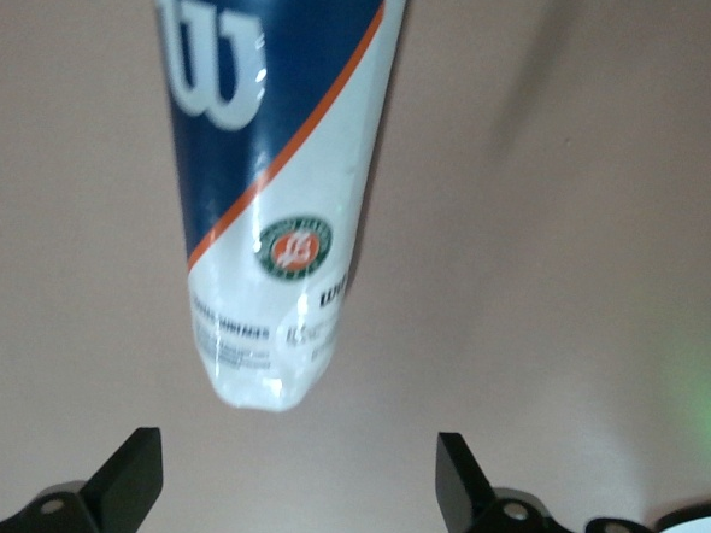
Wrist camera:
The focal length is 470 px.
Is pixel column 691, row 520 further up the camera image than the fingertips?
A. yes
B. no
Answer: B
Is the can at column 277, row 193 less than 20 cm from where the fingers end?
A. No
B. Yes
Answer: B
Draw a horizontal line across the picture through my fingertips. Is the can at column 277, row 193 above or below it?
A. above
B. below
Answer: A
